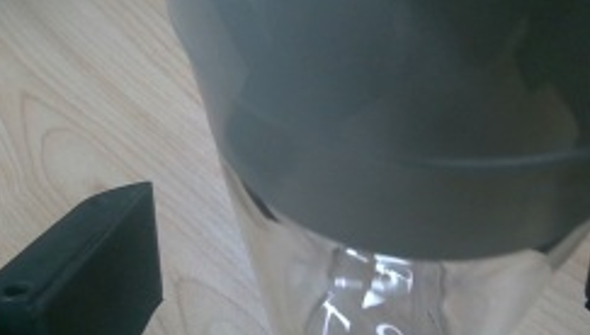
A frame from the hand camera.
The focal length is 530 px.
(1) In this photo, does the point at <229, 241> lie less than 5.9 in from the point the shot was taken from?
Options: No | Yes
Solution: No
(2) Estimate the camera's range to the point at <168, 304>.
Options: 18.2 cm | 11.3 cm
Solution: 18.2 cm
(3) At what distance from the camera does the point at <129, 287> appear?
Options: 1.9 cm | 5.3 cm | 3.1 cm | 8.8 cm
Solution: 8.8 cm
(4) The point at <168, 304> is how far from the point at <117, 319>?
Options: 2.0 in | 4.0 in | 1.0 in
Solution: 4.0 in
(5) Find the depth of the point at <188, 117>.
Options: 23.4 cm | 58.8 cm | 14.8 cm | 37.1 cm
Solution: 23.4 cm
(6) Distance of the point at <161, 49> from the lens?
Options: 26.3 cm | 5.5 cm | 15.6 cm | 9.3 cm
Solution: 26.3 cm
